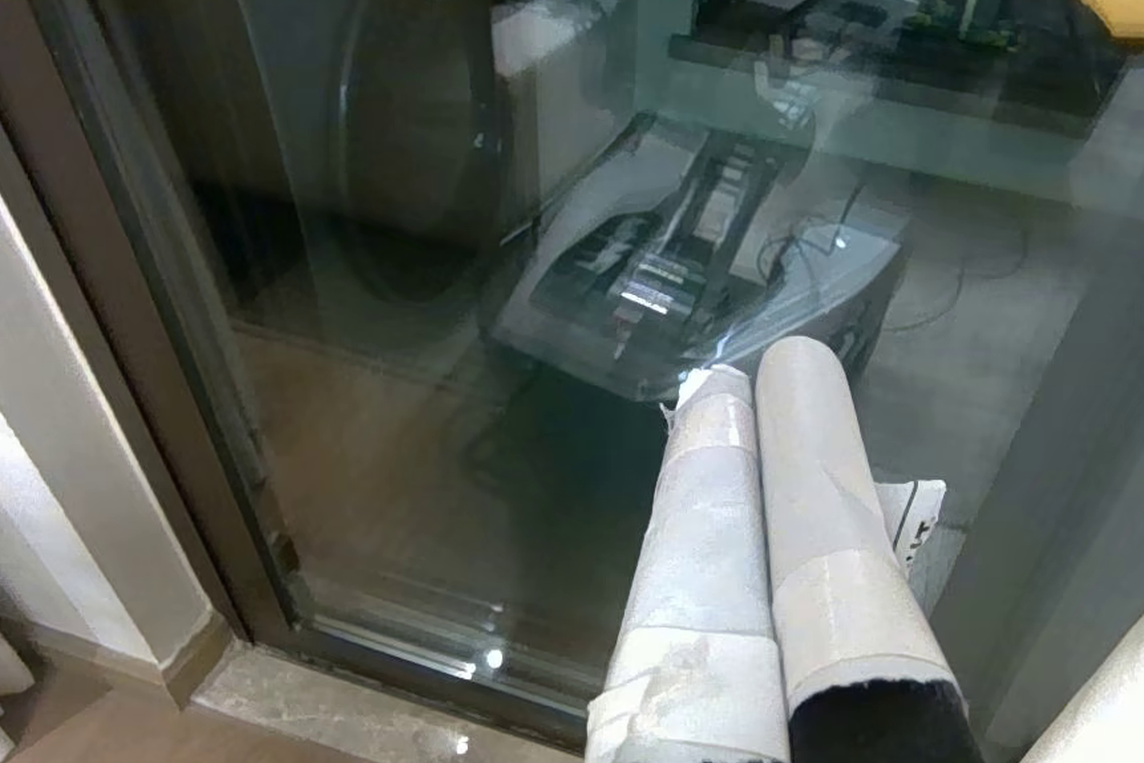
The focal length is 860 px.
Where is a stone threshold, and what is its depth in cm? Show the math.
Location: (387, 739)
Endpoints: (380, 762), (401, 699)
Apparent size = sqrt((401 - 380)^2 + (762 - 699)^2) = 66 px
Physical size: about 7.2 cm
Depth = focal length * physical size / apparent size = 860 * 7.2 / 66 = 93.8 cm
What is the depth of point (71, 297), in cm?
71.6
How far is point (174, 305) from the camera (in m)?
0.697
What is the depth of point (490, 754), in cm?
95.0
